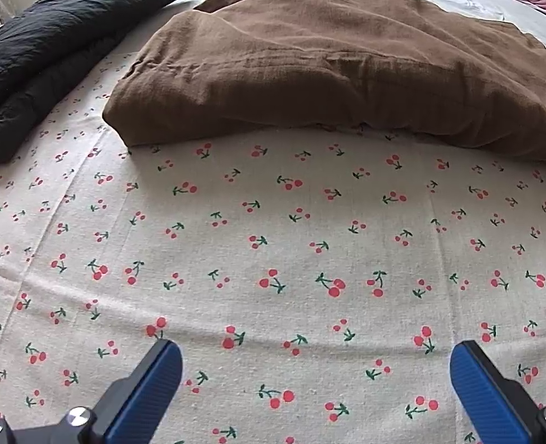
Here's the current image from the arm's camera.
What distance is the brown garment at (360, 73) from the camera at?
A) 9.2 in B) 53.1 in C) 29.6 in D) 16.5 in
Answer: A
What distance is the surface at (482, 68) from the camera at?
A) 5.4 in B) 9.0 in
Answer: B
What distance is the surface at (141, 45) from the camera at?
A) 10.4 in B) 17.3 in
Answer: B
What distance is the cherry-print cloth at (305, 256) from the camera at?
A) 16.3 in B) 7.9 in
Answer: B
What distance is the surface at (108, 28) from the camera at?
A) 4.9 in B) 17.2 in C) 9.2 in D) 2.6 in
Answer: B
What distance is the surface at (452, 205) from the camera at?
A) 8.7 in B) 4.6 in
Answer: A
